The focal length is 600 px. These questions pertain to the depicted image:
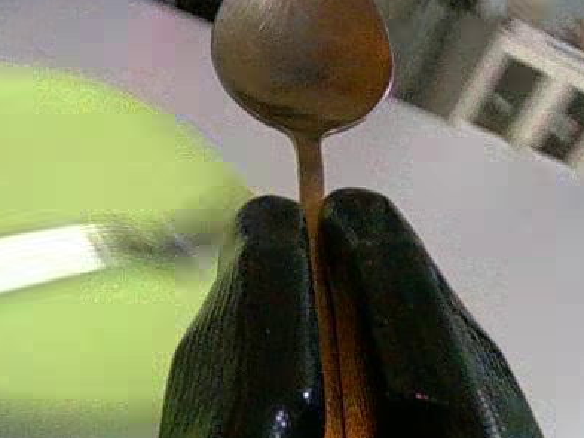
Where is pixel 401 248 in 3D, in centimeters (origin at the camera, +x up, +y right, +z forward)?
(-0.4, 1.4, 7.8)

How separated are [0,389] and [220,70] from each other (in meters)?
0.10

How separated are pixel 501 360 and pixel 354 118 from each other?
0.07m

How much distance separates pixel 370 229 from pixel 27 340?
0.437ft

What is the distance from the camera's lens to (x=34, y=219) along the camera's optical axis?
8.94 inches

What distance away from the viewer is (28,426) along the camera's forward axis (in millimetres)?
155

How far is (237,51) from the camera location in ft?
0.41

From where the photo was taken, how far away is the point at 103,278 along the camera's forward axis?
215 mm

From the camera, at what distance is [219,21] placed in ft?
0.42

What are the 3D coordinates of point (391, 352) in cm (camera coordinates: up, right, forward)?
(-1.4, 1.0, 6.4)

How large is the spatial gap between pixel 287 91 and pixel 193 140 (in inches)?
8.77

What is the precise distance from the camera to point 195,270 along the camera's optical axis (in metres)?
0.24

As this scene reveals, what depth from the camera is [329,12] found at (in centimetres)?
12.7

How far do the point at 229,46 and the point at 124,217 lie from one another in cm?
14.4

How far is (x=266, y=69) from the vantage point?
0.413ft

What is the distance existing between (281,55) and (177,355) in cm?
7.6

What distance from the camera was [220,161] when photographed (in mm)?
333

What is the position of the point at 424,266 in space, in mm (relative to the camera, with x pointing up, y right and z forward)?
(-6, 16, 76)
